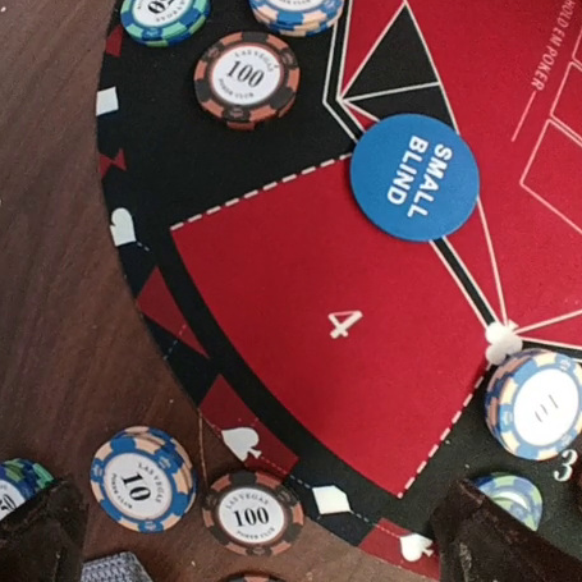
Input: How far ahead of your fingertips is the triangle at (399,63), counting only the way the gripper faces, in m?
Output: Around 0.112 m
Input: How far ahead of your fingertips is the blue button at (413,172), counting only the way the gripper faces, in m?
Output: Around 0.087 m
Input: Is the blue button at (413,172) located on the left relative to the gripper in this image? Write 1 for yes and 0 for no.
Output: 0
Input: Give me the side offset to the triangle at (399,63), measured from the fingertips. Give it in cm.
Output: Right 5.5 cm
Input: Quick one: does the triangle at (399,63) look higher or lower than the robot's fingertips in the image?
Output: Higher
